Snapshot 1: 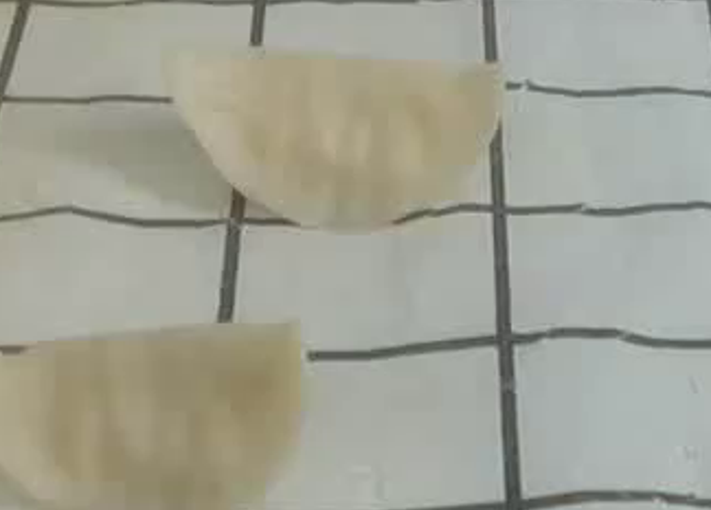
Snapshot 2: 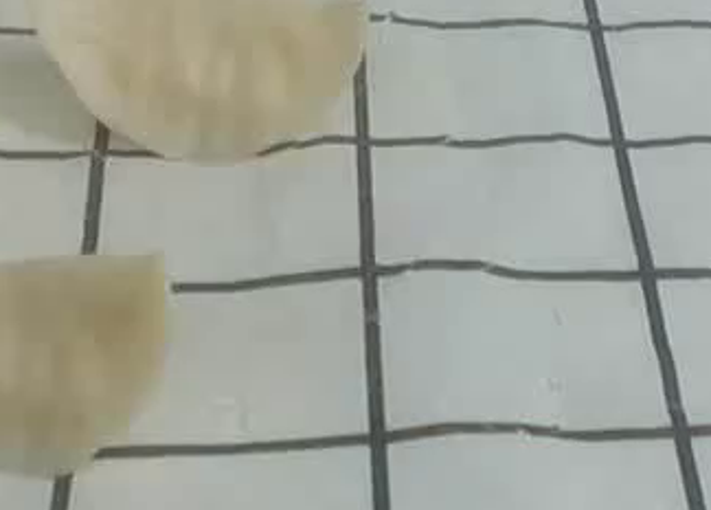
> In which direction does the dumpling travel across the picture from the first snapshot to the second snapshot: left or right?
left
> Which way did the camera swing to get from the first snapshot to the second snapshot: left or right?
right
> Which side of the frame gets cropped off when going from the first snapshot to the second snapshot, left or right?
left
